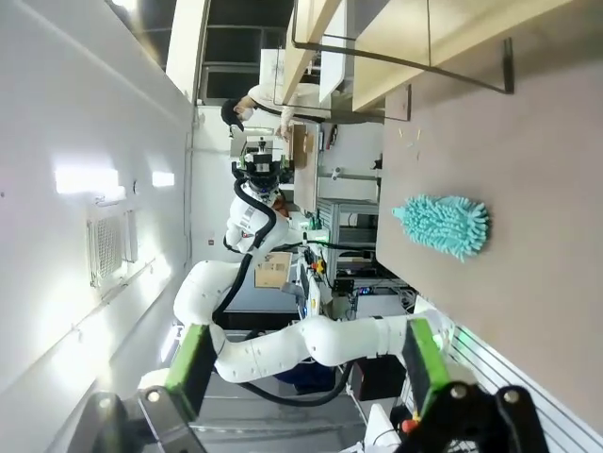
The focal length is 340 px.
z offset the duster at (443, 224) from the table at (528, 264): 160 mm
closer to camera (pixel (97, 251) vs pixel (260, 286)): pixel (97, 251)
depth separation pixel (559, 98) to pixel (424, 313): 579 mm
depth reading for pixel (48, 360): 1740 mm
pixel (552, 226) depth (from camera): 382 mm
viewer distance to pixel (349, 298): 2758 mm
